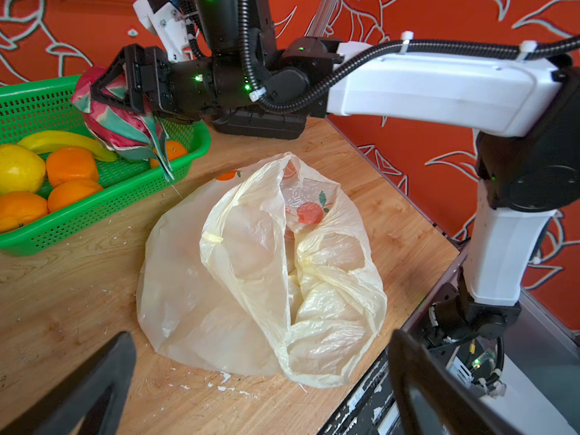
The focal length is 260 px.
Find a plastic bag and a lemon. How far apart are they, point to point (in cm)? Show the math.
Plastic bag: at (262, 297), depth ~ 28.3 cm
Lemon: at (13, 168), depth ~ 36.6 cm
Gap across the image ~ 38.2 cm
Depth gap = 36.6 - 28.3 = 8.3 cm
Distance = sqrt(gap across the image**2 + depth gap**2) = sqrt(38.2**2 + 8.3**2) = 39.1 cm
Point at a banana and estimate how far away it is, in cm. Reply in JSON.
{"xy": [46, 141], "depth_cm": 45.1}
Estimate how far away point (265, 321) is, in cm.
26.1
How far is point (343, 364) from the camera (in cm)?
31.0
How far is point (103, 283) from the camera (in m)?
0.377
